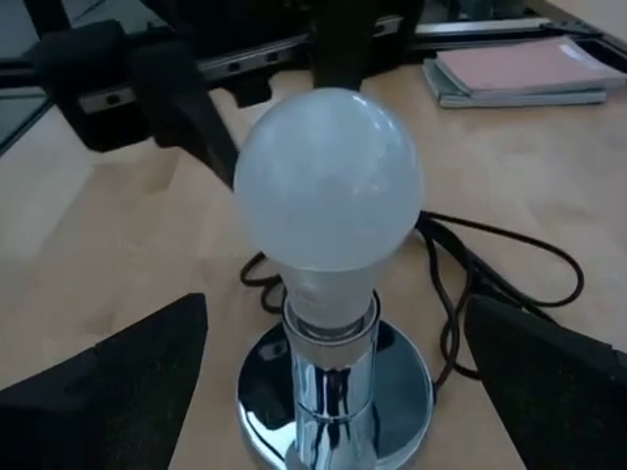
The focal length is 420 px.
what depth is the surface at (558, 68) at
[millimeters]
roughly 494 millimeters
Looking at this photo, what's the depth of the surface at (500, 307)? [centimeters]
roughly 9.7 centimeters
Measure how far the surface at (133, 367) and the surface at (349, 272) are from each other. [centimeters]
roughly 6.8 centimeters
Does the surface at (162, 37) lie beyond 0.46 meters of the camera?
no
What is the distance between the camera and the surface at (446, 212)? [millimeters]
roughly 339 millimeters
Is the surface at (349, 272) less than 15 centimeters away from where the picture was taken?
yes
